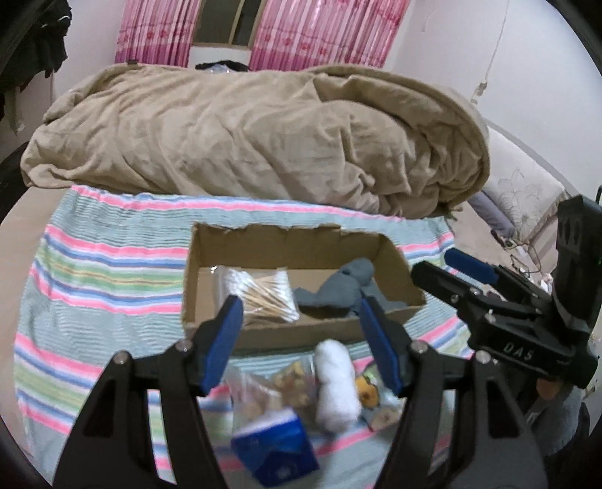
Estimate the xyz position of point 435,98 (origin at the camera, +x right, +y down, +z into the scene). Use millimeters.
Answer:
(279, -298, 342)

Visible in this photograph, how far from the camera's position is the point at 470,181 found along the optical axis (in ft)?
1.645

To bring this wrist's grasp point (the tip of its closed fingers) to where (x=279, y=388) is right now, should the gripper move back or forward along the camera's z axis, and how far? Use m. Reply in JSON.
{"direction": "forward", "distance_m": 0.040}

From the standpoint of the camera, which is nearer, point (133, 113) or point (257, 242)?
point (257, 242)

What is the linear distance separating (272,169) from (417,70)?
266.5 cm

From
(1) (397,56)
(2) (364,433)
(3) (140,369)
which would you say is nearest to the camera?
(3) (140,369)

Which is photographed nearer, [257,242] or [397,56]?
[257,242]

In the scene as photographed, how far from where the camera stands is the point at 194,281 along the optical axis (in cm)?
23.1

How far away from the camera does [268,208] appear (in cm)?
36.2

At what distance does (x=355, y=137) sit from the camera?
39.9 cm

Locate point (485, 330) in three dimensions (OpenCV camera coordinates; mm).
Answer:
(93, 43, 81)

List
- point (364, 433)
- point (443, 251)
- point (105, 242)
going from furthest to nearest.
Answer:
point (443, 251)
point (105, 242)
point (364, 433)

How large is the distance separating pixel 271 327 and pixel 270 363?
0.068 meters

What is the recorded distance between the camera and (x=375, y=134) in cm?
39.8

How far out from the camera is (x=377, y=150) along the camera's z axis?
0.404 meters

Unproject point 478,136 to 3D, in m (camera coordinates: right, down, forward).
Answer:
(0.400, -0.239, 0.355)

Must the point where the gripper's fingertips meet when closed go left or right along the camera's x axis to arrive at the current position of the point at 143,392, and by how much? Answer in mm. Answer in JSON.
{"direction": "left", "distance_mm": 58}

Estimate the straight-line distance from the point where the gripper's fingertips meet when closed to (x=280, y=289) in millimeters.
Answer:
118

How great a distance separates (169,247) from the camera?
27.6 centimetres

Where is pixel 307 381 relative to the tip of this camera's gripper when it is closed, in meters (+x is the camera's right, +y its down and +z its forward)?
(0.008, 0.091, 0.052)

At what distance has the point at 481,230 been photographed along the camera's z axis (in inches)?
30.51

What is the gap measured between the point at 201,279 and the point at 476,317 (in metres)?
0.266

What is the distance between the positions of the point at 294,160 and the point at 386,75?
11.54 inches

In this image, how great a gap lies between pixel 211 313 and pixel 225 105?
409 mm

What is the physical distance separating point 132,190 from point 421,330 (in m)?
0.546

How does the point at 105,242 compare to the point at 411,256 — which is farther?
the point at 411,256

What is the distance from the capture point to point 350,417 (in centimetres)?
14.5
